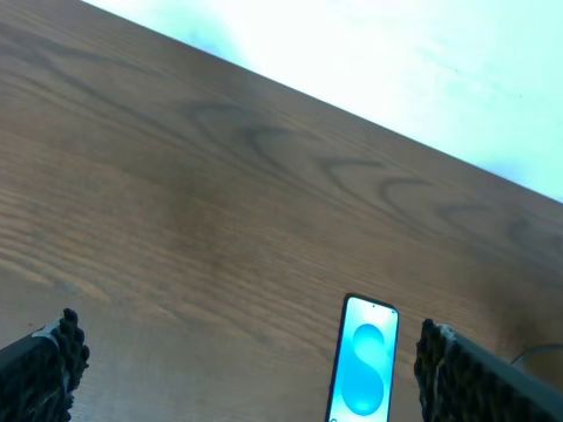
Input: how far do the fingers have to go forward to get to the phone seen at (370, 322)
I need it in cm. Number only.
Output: 29.0
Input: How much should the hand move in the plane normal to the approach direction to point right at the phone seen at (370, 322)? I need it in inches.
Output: right 5.6; down 10.1
